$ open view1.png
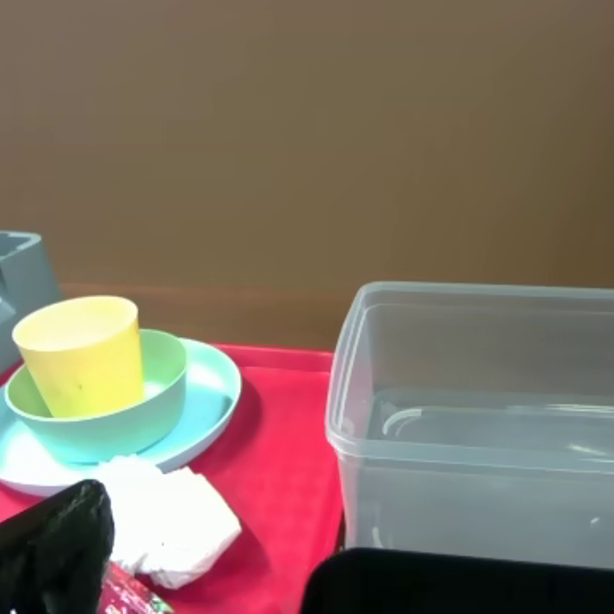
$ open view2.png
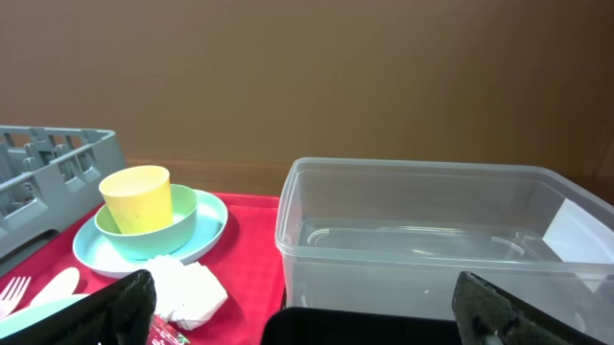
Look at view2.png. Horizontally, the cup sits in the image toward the left.
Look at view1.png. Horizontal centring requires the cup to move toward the right.
